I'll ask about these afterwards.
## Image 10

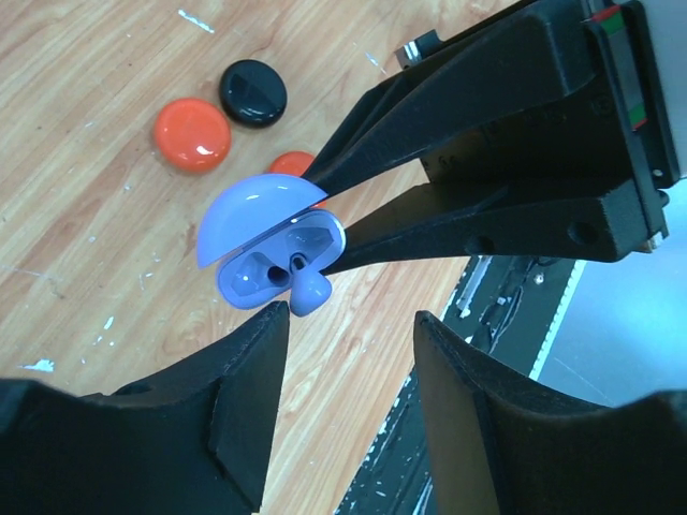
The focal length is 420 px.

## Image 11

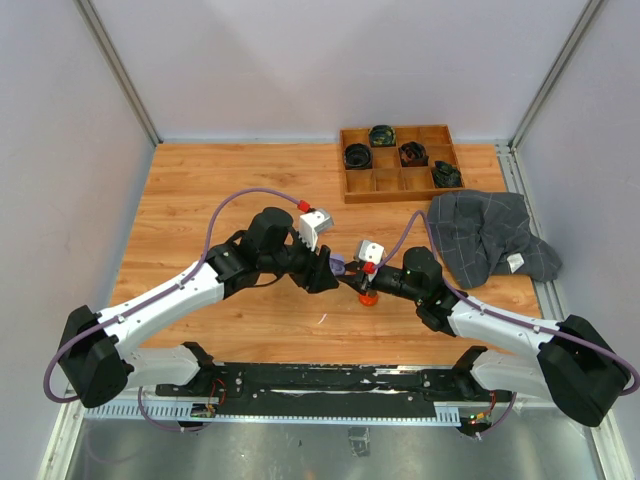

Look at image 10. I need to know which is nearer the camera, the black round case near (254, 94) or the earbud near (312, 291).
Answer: earbud
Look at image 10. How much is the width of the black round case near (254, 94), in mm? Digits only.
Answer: 47
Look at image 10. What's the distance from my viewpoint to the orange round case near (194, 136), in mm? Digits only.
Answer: 275
